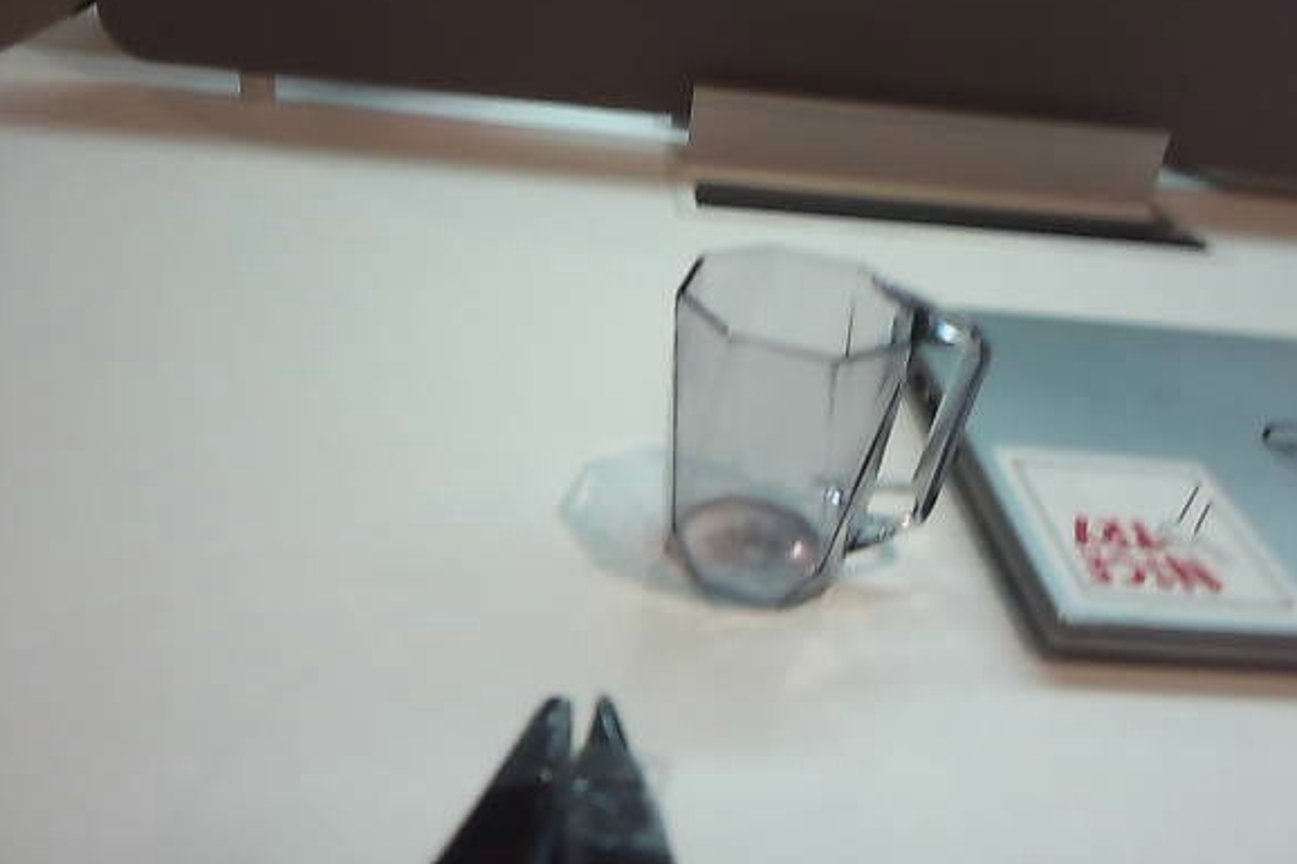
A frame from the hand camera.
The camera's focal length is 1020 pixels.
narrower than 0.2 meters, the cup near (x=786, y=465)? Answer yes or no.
yes
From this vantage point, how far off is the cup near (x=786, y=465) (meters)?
0.32 meters
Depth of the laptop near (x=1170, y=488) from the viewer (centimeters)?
41 centimeters
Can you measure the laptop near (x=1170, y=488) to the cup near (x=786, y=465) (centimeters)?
19 centimeters
